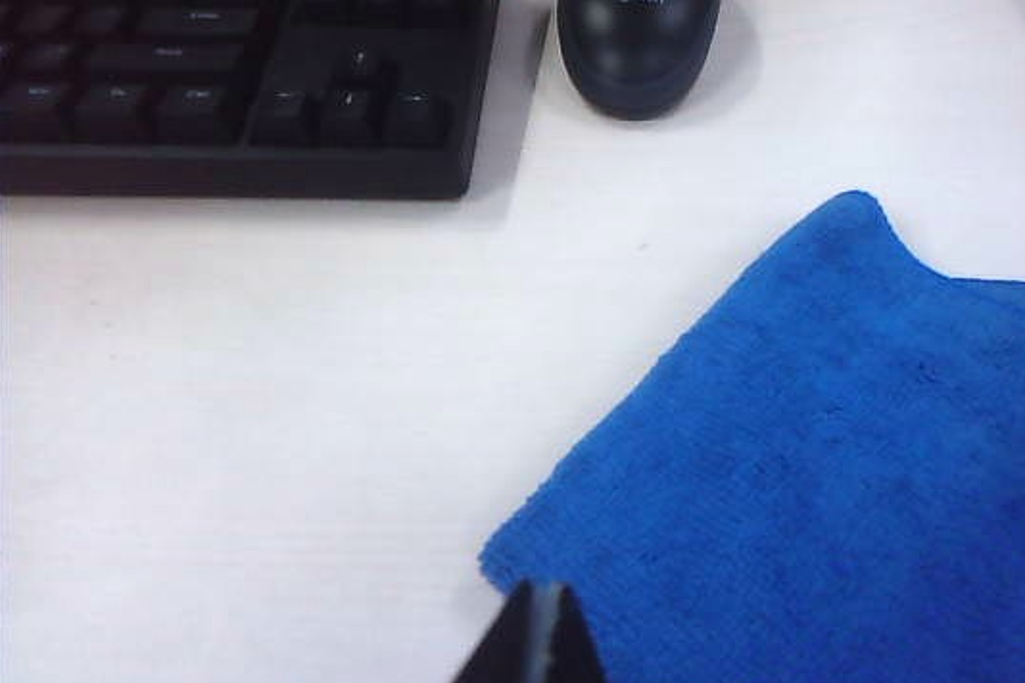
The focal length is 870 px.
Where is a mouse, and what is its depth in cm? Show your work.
Pixel: (638, 22)
Edge pixels: (555, 8), (711, 43)
Apparent span = √((711 - 555)² + (43 - 8)²) = 160 px
Actual span ≈ 5.9 cm
Distance = focal length · actual span / apparent span = 870 · 5.9 / 160 = 32.1 cm
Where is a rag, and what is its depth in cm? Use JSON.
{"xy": [899, 472], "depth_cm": 19.9}
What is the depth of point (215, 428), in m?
0.223
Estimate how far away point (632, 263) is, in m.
0.269
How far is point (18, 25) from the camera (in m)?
0.286
